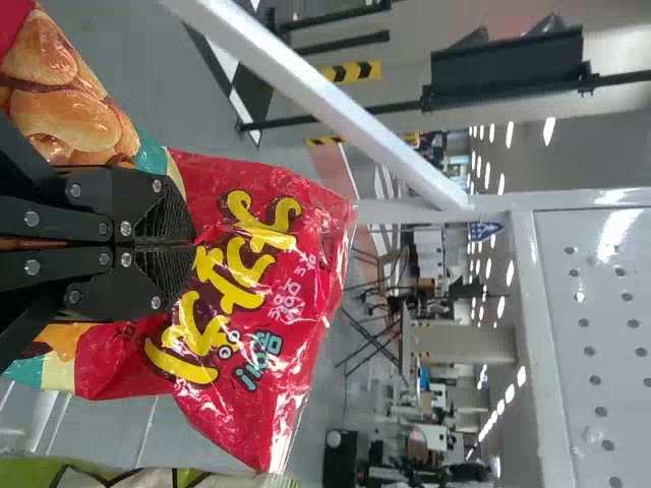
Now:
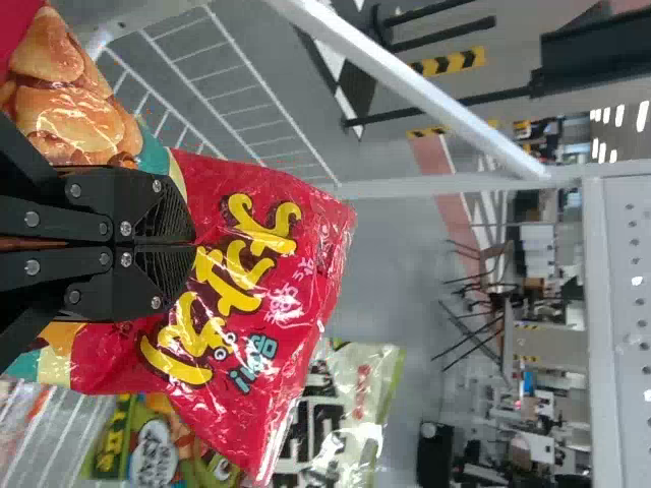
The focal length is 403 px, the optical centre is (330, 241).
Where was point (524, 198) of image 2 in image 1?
hidden
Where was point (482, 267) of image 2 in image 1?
[381, 273]
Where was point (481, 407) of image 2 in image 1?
[383, 406]
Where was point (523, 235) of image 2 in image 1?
[416, 239]
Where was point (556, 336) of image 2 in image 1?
[446, 331]
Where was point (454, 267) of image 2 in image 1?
[354, 274]
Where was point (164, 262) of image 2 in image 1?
on the gripper
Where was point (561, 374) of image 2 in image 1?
[451, 365]
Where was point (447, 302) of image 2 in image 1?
[348, 308]
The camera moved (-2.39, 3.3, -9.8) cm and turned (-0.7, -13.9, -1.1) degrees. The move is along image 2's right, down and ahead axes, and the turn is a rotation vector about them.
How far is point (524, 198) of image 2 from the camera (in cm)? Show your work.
Match in image 1: hidden, so can't triangulate
Depth by eye ≈ 538.0 cm
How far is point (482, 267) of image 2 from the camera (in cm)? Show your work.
Match in image 1: (381, 273)
Lens distortion: small
Corrected for the turn = (381, 273) rotated by (0.7, 13.9, 1.1) degrees = (485, 272)
Disparity in y = 272 − 267 = 5 px, too small to triangulate
Depth by eye ≈ 468.7 cm
